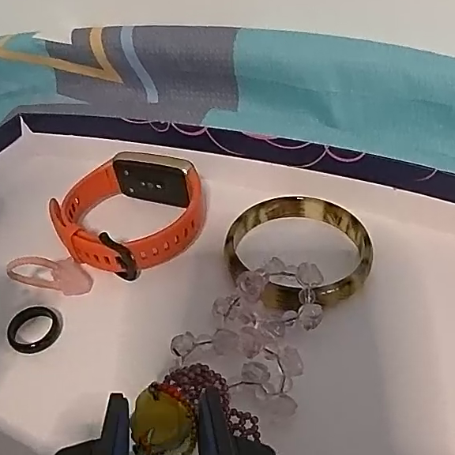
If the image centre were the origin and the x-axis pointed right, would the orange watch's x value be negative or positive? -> Negative.
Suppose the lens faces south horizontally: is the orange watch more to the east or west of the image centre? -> East.
